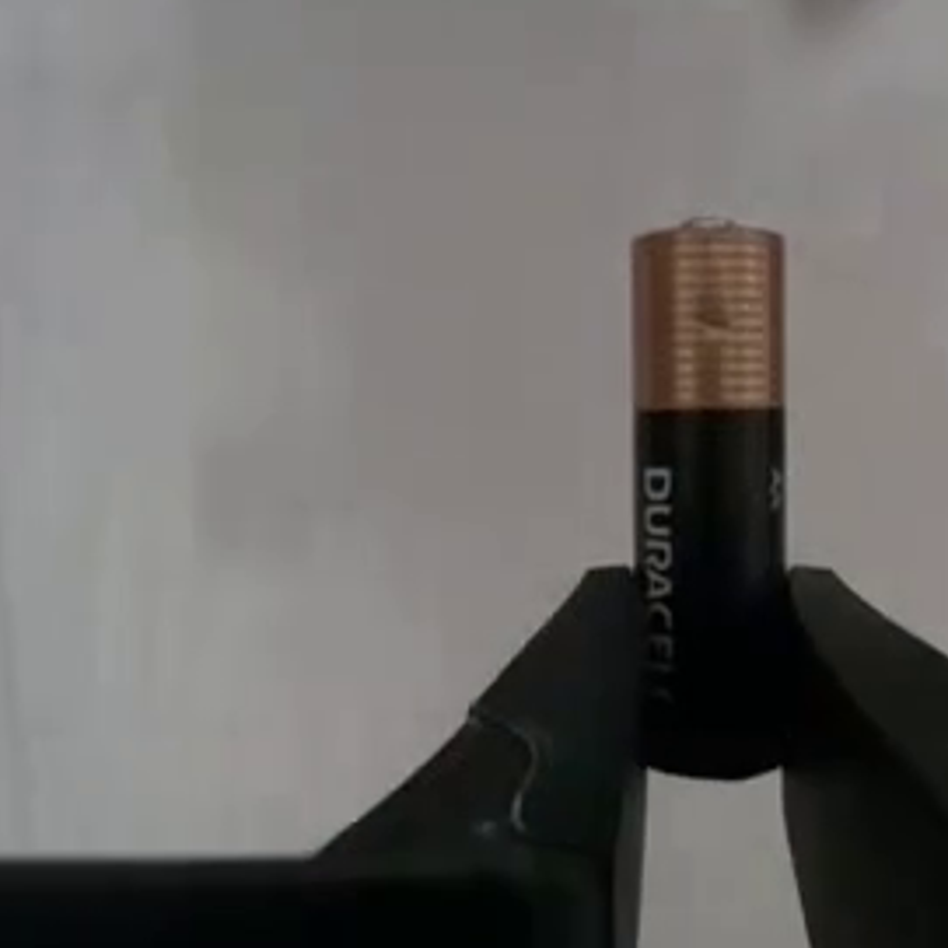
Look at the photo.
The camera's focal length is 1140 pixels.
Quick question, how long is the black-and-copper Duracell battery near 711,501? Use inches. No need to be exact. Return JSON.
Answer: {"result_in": 2}
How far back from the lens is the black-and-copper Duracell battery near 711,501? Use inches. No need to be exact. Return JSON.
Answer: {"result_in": 4}
